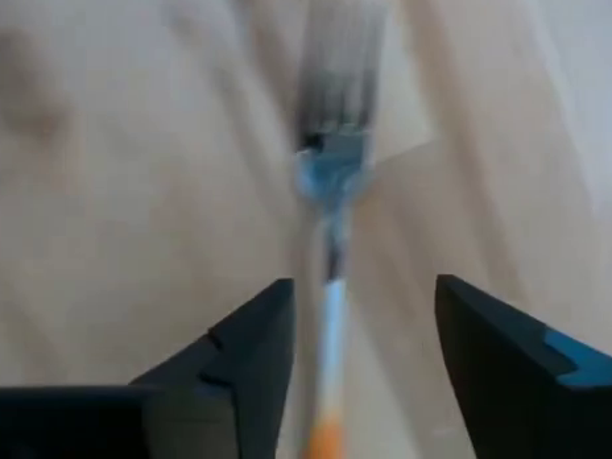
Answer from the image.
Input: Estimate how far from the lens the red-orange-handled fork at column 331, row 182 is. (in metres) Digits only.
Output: 0.135
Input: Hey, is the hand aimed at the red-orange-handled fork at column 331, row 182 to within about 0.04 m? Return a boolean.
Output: true
